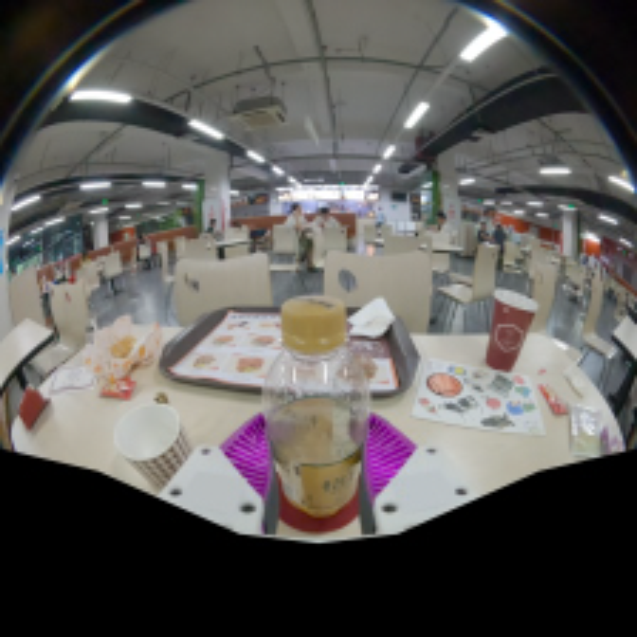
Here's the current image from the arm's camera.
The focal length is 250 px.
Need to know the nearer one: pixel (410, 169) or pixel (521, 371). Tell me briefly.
Closer: pixel (521, 371)
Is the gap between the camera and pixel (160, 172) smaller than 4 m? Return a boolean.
False
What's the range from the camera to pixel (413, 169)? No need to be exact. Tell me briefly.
Approximately 6.3 m.
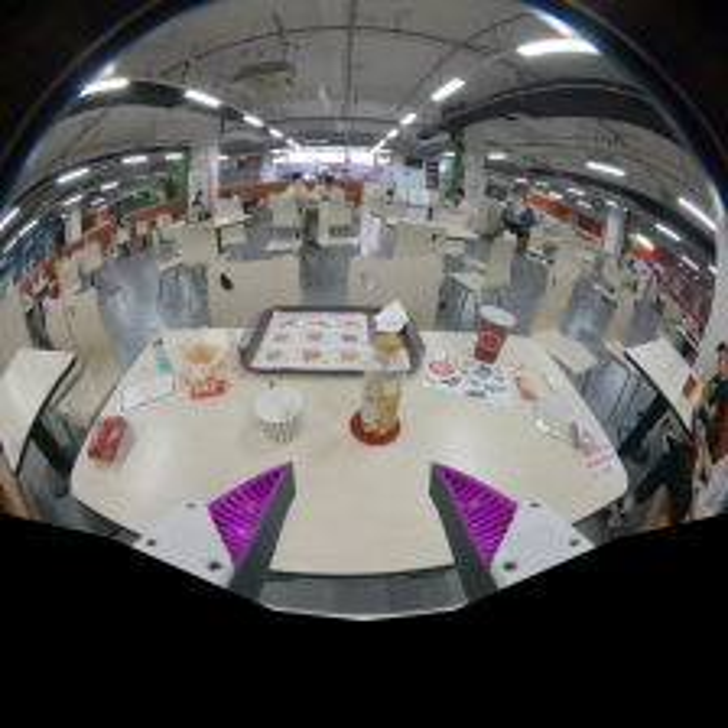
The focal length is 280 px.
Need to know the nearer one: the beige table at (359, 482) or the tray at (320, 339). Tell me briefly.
Closer: the beige table
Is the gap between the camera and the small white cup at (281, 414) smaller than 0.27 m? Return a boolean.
False
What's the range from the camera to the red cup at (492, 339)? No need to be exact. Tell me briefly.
Approximately 0.6 m.
